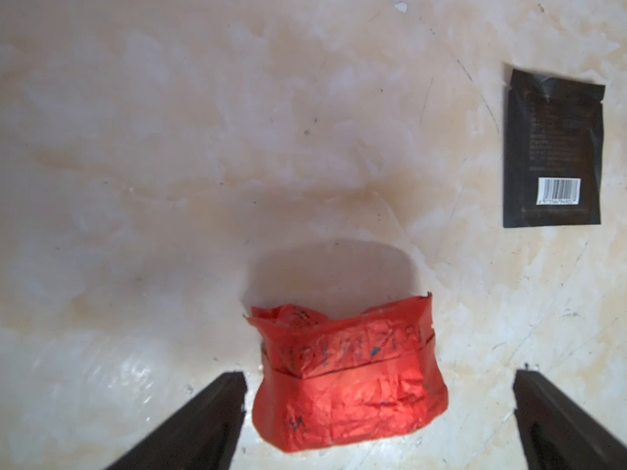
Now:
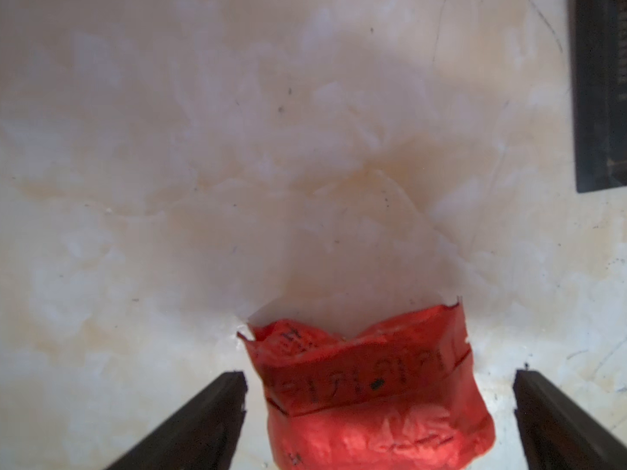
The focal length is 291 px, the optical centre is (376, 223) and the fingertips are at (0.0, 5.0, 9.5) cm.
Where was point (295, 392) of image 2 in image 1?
[309, 357]
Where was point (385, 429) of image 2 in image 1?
[377, 389]
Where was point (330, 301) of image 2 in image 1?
[325, 293]
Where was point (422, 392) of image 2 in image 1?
[406, 358]
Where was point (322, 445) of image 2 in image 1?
[324, 405]
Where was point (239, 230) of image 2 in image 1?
[256, 223]
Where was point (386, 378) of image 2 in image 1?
[382, 346]
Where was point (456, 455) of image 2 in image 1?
[425, 412]
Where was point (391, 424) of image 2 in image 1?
[381, 385]
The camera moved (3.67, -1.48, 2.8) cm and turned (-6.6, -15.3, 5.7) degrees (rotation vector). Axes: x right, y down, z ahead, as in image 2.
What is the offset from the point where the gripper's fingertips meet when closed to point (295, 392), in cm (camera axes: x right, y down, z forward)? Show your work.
In image 1: (309, 357)
Lens distortion: small
With the camera's turn undone = (309, 357) rotated by (6.6, 15.3, -5.7) degrees = (400, 318)
Parallax in x = 400 − 295 = 105 px
Pixels from centre = 400 − 376 = 24 px
Depth = (focal length × move right − pixels from centre × move ahead) / parallax = (291 × 3.67 − 24 × 2.8) / 105 = (1067.97 − 67.2) / 105 = 1000.77 / 105 = 9.5 cm
Right of the camera ≈ -2.7 cm
Down from the camera ≈ 5.2 cm
Offset = (right, down, depth) − fingertips = (-2.7, 5.2, 9.5) − (0.0, 5.0, 9.5) = (-2.7, 0.2, 0.0) cm
Would closing now pinch that exact spot? maybe
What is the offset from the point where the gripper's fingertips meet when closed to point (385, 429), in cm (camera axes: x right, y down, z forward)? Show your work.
In image 1: (377, 389)
Lens distortion: small
With the camera's turn undone = (377, 389) rotated by (6.6, 15.3, -5.7) degrees = (469, 348)
Parallax in x = 469 − 385 = 84 px
Pixels from centre = 469 − 376 = 93 px
Depth = (focal length × move right − pixels from centre × move ahead) / parallax = (291 × 3.67 − 93 × 2.8) / 84 = (1067.97 − 260.4) / 84 = 807.57 / 84 = 9.6 cm
Right of the camera ≈ 0.3 cm
Down from the camera ≈ 6.4 cm
Offset = (right, down, depth) − fingertips = (0.3, 6.4, 9.6) − (0.0, 5.0, 9.5) = (0.3, 1.4, 0.1) cm
Would closing now pinch that exact spot? maybe
